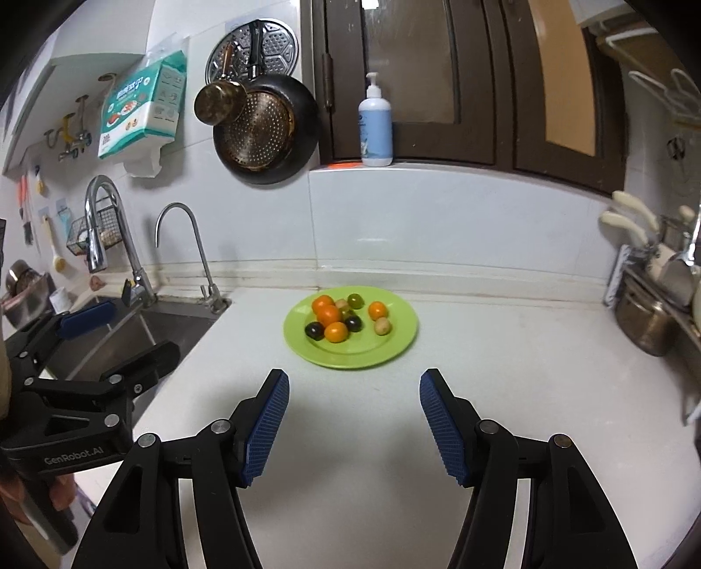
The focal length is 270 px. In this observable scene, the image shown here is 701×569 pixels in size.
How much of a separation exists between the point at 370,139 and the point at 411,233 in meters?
0.192

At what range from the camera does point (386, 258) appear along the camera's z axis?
0.527 meters

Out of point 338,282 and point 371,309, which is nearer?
point 371,309

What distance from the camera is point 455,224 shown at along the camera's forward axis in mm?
466

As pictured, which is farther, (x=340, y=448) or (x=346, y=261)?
(x=346, y=261)

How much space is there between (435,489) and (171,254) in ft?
2.532

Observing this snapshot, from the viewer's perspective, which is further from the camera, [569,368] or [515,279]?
[515,279]

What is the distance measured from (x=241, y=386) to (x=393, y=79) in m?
0.613

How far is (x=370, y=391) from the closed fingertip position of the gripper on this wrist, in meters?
0.224

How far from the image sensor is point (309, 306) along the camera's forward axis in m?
0.485

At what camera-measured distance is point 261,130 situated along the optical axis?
38.3 cm

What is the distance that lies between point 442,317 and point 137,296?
2.378 feet

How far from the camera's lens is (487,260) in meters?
0.490

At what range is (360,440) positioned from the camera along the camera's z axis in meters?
0.274

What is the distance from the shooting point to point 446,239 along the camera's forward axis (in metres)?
0.485

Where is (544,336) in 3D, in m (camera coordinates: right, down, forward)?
(0.343, 0.064, 0.396)

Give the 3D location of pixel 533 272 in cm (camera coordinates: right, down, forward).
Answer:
(37.9, -5.9, 48.0)

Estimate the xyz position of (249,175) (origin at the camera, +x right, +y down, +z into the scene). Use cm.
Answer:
(-19.9, -23.8, 44.5)

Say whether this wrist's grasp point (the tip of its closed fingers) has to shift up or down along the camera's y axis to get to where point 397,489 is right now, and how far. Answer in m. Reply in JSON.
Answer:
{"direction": "down", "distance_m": 0.152}

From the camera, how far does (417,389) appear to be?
0.334 m

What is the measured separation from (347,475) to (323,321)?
0.809ft

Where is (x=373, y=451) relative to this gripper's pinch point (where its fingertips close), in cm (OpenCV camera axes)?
(2.0, 12.8, 13.2)

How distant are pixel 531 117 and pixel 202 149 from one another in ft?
2.278

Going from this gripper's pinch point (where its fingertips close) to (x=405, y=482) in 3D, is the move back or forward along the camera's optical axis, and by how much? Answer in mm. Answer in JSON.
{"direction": "forward", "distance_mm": 97}

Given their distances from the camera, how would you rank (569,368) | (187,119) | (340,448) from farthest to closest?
(187,119)
(569,368)
(340,448)

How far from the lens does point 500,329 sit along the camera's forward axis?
0.424m

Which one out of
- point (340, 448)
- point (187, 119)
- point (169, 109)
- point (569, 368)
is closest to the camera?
point (340, 448)
